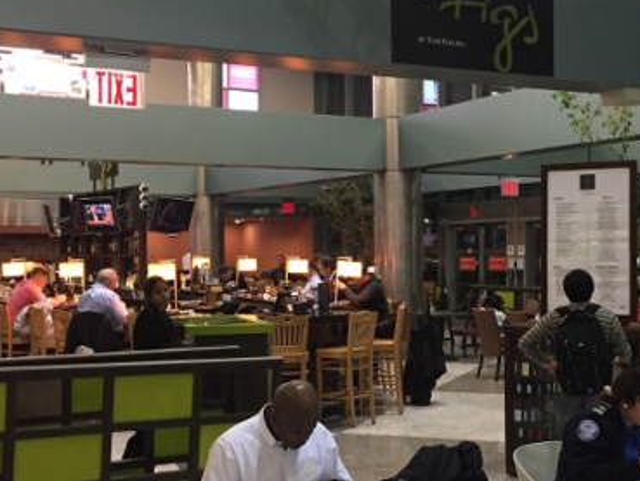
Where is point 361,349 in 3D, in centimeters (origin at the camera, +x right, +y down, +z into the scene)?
(38, 98, 866)

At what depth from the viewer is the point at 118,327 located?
28.2 ft

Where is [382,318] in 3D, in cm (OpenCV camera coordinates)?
(64, 79, 977)

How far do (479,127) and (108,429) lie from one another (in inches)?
250

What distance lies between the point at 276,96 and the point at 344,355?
532 inches

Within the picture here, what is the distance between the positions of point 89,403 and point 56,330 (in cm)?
606

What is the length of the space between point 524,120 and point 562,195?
3403 millimetres

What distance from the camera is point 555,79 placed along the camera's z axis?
6.01 metres

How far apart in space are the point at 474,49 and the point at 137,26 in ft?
6.46

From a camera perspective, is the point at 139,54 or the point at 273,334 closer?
the point at 139,54

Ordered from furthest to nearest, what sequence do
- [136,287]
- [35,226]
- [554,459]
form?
[35,226], [136,287], [554,459]

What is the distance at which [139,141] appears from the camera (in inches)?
438

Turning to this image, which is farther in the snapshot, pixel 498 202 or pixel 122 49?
pixel 498 202

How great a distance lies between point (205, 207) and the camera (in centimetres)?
1761

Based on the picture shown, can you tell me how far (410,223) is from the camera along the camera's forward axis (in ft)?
38.7

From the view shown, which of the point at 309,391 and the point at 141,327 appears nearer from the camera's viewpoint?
the point at 309,391

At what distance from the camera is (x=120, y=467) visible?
5.25 m

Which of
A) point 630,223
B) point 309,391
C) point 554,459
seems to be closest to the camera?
point 309,391

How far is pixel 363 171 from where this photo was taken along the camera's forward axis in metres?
11.9

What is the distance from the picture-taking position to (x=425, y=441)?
7.51 meters

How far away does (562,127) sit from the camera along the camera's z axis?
363 inches

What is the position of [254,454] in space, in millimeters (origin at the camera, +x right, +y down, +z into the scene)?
(-218, 713, 3239)

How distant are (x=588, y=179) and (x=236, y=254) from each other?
59.0 ft
